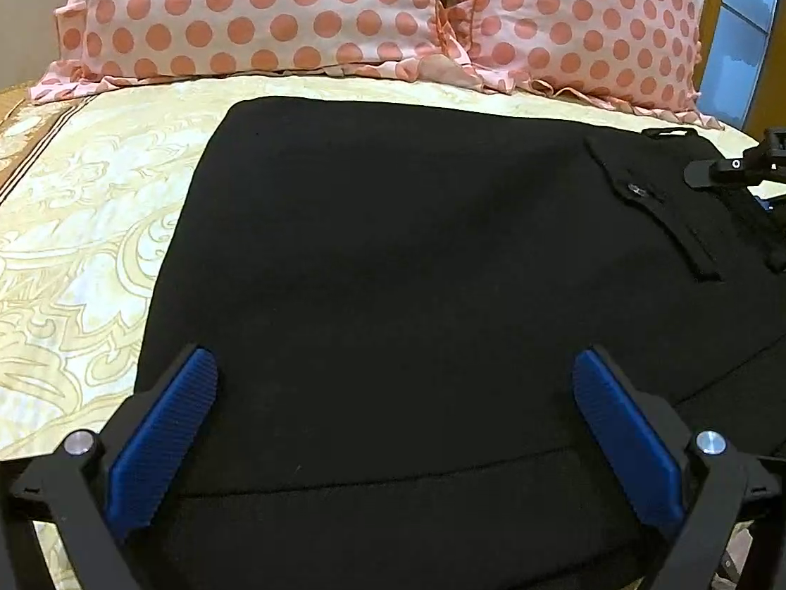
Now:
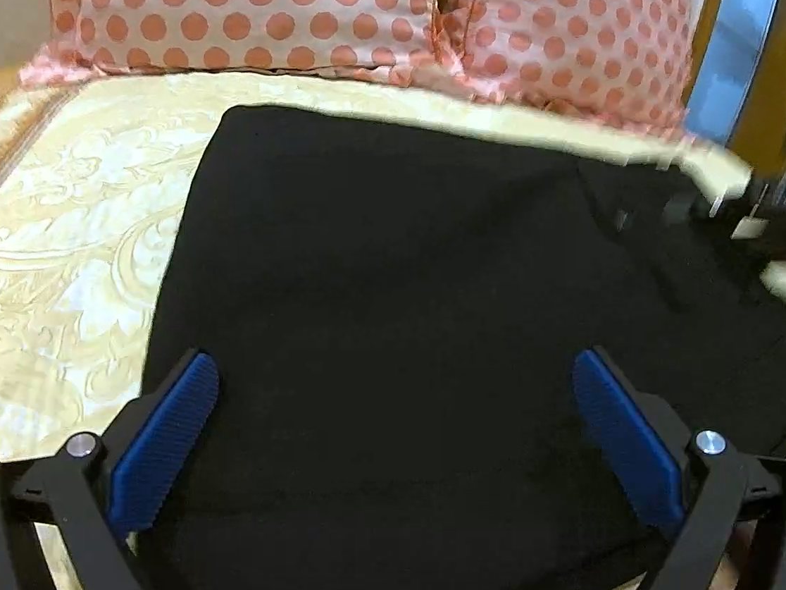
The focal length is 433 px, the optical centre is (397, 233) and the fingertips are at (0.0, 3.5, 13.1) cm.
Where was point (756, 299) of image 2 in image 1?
[779, 266]
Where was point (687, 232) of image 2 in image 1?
[705, 201]
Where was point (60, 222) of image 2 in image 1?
[68, 223]
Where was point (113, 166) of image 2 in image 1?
[120, 168]
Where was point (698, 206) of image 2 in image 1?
[718, 163]
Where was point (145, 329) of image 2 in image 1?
[145, 319]
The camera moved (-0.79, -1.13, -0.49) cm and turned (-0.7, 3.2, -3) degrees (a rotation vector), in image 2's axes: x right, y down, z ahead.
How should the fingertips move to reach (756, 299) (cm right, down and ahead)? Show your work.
In image 1: (779, 266)
Lens distortion: too large to triangulate
Depth ≈ 19.5 cm
Right of the camera ≈ 22.0 cm
Down from the camera ≈ 4.1 cm
From the fingertips = (right, down, depth) - fingertips = (22.0, 4.1, 19.5) - (0.0, 3.5, 13.1) = (22.0, 0.6, 6.4) cm
Between the fingers? no
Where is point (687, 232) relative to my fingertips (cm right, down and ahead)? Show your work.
In image 1: (705, 201)
Lens distortion: too large to triangulate
Depth ≈ 23.4 cm
Right of the camera ≈ 18.6 cm
Down from the camera ≈ 0.0 cm
From the fingertips = (right, down, depth) - fingertips = (18.6, 0.0, 23.4) - (0.0, 3.5, 13.1) = (18.6, -3.5, 10.3) cm
Between the fingers? no
